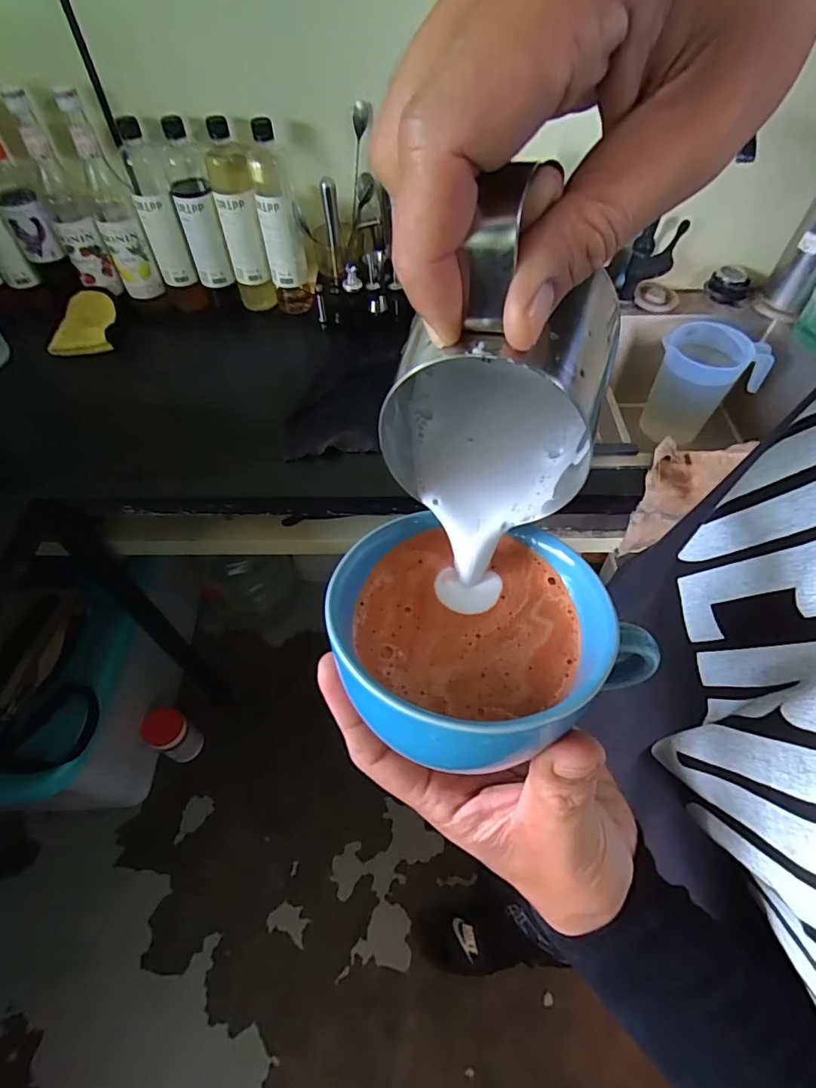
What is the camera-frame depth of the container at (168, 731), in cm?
128.3
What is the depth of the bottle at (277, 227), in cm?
83.0
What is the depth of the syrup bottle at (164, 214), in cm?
82.5
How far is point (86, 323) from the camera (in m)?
0.852
